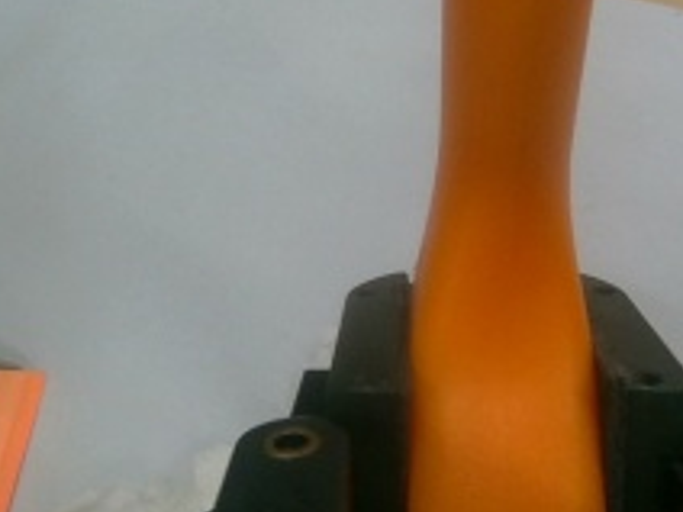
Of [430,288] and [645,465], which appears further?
[430,288]

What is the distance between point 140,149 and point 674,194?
184 millimetres

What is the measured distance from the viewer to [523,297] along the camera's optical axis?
8.7cm

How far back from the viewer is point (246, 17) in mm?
294

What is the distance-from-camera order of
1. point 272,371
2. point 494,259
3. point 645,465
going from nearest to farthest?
point 645,465 → point 494,259 → point 272,371

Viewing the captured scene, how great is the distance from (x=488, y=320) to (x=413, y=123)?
0.538 ft

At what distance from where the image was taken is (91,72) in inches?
11.75

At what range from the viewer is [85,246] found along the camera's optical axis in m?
0.246

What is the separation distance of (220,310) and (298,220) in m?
0.038

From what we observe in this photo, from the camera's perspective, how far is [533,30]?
0.284ft

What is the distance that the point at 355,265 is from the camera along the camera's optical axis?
214 mm

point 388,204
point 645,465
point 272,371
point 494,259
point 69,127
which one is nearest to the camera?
point 645,465

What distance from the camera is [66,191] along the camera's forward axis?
0.863 ft

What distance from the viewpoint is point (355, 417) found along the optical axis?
75 millimetres

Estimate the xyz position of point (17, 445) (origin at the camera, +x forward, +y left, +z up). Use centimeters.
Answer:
(20.9, 9.2, -5.5)

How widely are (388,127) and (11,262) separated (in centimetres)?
13.6

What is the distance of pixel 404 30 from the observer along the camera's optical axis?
26.7 cm

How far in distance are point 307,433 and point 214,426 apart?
130 millimetres

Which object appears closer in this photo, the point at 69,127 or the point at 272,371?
the point at 272,371

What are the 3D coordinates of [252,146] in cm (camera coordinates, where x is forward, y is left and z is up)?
(25.3, 3.0, 3.8)

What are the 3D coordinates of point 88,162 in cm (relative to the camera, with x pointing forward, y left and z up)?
(26.9, 9.1, 3.4)
